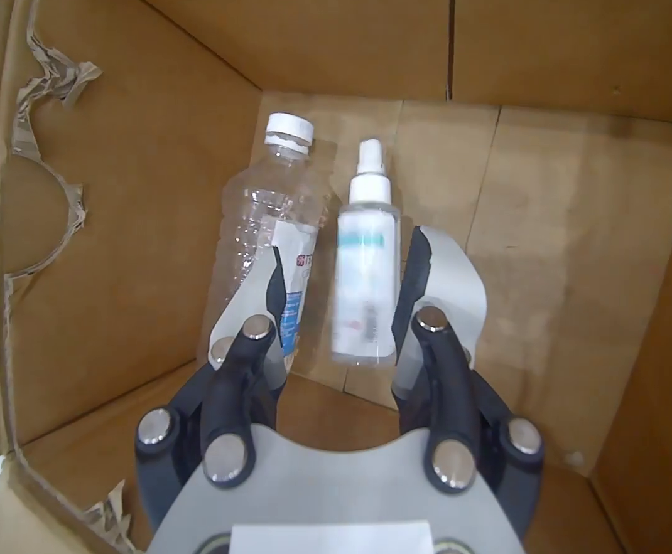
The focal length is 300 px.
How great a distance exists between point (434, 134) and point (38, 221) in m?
0.216

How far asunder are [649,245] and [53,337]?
0.321m

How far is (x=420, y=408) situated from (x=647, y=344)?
179 millimetres

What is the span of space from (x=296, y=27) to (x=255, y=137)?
100mm

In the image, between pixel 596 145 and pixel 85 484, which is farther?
pixel 596 145

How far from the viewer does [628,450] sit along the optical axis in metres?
0.154

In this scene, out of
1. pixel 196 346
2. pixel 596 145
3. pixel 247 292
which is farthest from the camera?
pixel 196 346

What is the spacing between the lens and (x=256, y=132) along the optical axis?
226 millimetres

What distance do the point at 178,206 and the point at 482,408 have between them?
19.1 centimetres

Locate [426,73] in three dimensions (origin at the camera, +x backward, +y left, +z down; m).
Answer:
(-0.152, -0.049, -0.111)

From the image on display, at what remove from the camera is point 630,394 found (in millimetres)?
163

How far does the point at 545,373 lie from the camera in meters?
0.184

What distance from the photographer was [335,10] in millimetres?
115

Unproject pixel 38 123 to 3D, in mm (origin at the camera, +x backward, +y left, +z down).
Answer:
(-113, 121, -62)

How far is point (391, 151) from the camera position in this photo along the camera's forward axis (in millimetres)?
202

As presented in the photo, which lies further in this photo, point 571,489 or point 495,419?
point 571,489

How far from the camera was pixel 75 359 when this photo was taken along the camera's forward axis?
0.521ft

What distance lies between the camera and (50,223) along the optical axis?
130 mm

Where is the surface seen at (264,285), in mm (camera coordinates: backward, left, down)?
(-104, 25, 3)

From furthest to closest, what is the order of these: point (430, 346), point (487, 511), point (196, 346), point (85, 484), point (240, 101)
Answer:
point (196, 346) → point (240, 101) → point (85, 484) → point (430, 346) → point (487, 511)

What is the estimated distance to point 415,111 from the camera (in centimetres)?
19.1

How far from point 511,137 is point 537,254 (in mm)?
75
